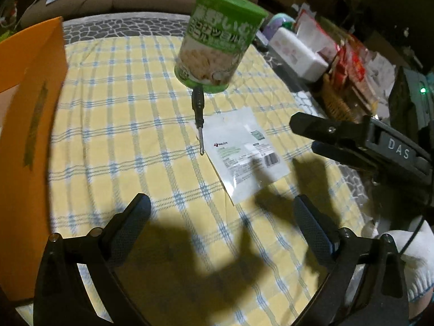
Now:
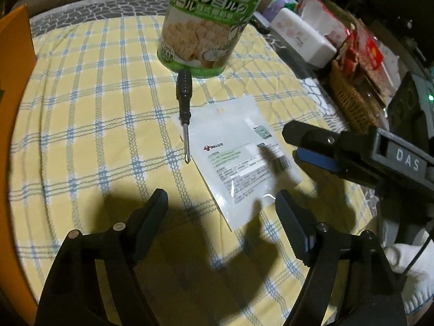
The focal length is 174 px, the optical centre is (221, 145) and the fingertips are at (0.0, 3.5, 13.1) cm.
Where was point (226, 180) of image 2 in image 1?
[229, 167]
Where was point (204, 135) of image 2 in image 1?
[214, 136]
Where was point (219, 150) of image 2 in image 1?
[225, 146]
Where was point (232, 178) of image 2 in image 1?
[234, 166]
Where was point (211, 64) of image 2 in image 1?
[218, 82]
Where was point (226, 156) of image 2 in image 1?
[230, 151]
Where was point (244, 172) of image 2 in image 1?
[243, 162]
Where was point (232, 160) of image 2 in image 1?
[234, 153]
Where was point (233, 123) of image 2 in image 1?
[235, 128]
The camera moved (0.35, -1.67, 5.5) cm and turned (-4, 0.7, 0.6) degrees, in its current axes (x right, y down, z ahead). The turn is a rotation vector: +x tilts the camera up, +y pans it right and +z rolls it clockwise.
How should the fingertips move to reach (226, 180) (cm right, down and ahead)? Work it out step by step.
Match in image 1: (229, 167)
Lens distortion: small
Without the rotation = (229, 167) rotated by (4, -0.7, -0.6) degrees = (227, 155)
Disparity in y = 155 - 180 = -25 px
Pixels from centre = 155 - 145 = 10 px
Depth = (focal length * move down - pixels from centre * move ahead) / disparity = (174 * (-1.67) - 10 * 5.5) / (-25) = (-290.58 - 55) / (-25) = -345.58 / (-25) = 13.8 cm
Right of the camera = (x - centre x) * depth / focal length = (226 - 221) * 13.8 / 174 = 0.4 cm
Down from the camera = (y - centre y) * depth / focal length = (180 - 145) * 13.8 / 174 = 2.8 cm
From the fingertips = (right, down, depth) - fingertips = (0.4, 2.8, 13.8) - (0.0, 3.5, 13.1) = (0.4, -0.7, 0.7) cm
Between the fingers? maybe
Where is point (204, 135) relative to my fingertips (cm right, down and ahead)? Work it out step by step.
Match in image 1: (214, 136)
Lens distortion: small
Without the rotation = (214, 136) rotated by (4, -0.7, -0.6) degrees = (212, 124)
Disparity in y = 124 - 135 = -11 px
Pixels from centre = 124 - 145 = -21 px
Depth = (focal length * move down - pixels from centre * move ahead) / disparity = (174 * (-1.67) - (-21) * 5.5) / (-11) = (-290.58 - (-115.5)) / (-11) = -175.08 / (-11) = 15.9 cm
Right of the camera = (x - centre x) * depth / focal length = (204 - 221) * 15.9 / 174 = -1.6 cm
Down from the camera = (y - centre y) * depth / focal length = (135 - 145) * 15.9 / 174 = -0.9 cm
From the fingertips = (right, down, depth) - fingertips = (-1.6, -0.9, 15.9) - (0.0, 3.5, 13.1) = (-1.6, -4.4, 2.8) cm
Between the fingers? no
